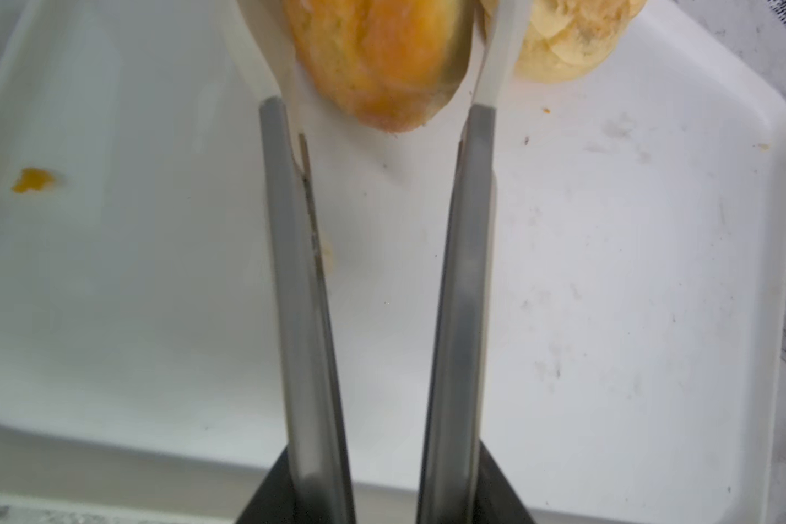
If I want the fingers aimed exactly at the orange roll at pixel <370, 21>, how do I shift them without going forward (cm)? Leave out the unit. Positive means right and up. [-0.2, 9.3]
What's the remaining forward stroke to the orange roll at pixel <370, 21> (cm)? Leave out the unit. 5.0
